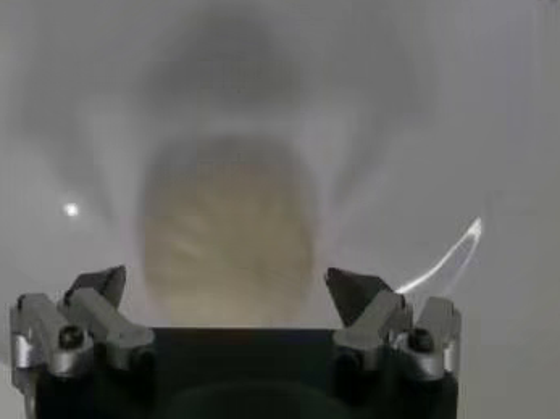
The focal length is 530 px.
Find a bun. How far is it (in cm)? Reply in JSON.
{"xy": [226, 232], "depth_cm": 26.3}
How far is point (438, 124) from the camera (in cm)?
27.2
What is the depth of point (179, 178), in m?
0.26
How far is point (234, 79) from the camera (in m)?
0.26
